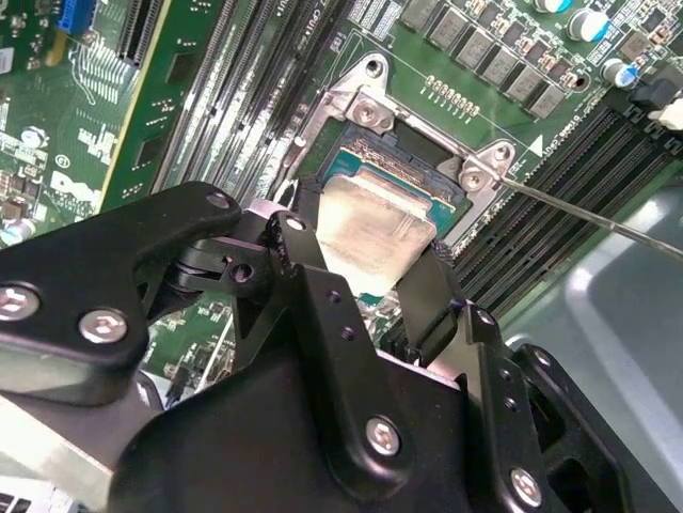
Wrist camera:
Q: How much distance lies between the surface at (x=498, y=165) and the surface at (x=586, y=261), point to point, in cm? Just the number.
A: 6.4
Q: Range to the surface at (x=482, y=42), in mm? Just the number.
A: 127
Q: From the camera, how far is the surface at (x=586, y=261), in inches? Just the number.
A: 7.1
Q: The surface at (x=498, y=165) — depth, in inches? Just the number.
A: 6.1
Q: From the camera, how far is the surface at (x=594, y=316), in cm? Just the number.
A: 16.8
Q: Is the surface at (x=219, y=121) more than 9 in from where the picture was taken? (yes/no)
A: no
